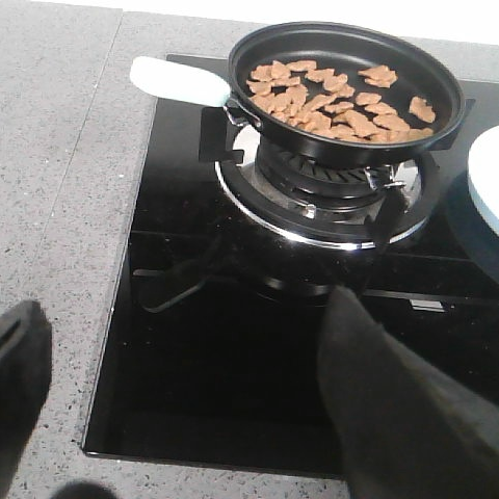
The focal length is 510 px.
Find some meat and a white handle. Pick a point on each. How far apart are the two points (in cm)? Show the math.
Meat: at (419, 108), depth: about 37.8 cm
White handle: at (160, 78), depth: about 29.3 cm
Difference across the image: about 18.4 cm
Depth difference = 37.8 - 29.3 = 8.5 cm
Total distance = sqrt(difference across the image^2 + depth difference^2) = sqrt(18.4^2 + 8.5^2) = 20.3 cm
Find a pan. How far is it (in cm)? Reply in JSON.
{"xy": [349, 49], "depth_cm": 42.1}
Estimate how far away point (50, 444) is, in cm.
26.8
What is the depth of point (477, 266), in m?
0.37
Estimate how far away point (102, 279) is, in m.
0.34
